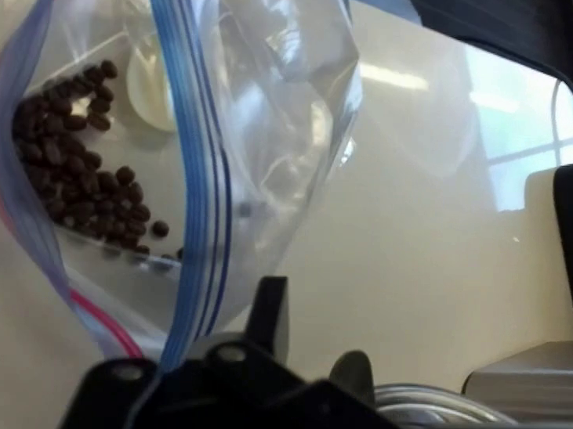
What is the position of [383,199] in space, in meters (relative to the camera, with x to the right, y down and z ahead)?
(0.079, -0.012, 0.461)

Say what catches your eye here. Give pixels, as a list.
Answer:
- clear plastic bag (275, 70)

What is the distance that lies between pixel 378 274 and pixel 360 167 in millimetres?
84

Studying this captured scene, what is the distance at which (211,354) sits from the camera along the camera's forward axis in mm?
115

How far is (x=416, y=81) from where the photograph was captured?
534 millimetres

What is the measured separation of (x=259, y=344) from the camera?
0.123m

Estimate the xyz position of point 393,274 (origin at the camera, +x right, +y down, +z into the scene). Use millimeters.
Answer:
(85, 48, 451)

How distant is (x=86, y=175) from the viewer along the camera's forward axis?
0.275 m

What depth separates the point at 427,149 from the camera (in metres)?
0.526

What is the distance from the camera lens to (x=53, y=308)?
0.260 meters

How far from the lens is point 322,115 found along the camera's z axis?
265 millimetres

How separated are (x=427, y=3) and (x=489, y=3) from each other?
0.739 metres

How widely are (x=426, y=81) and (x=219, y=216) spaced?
0.386m

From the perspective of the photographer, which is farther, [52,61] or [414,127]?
[414,127]

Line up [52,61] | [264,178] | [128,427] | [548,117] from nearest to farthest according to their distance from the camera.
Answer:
1. [128,427]
2. [264,178]
3. [52,61]
4. [548,117]

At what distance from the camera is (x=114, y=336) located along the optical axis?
24.0 cm

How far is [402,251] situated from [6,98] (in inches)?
12.92

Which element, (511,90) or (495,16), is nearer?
(511,90)
